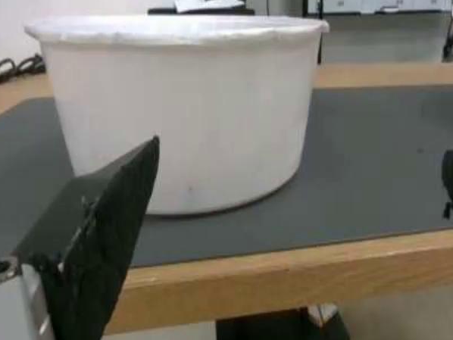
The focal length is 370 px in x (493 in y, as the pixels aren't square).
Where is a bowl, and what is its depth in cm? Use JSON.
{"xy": [179, 107], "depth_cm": 23.7}
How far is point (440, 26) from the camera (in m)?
3.278
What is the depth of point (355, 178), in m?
0.339
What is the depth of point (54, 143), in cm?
38.8
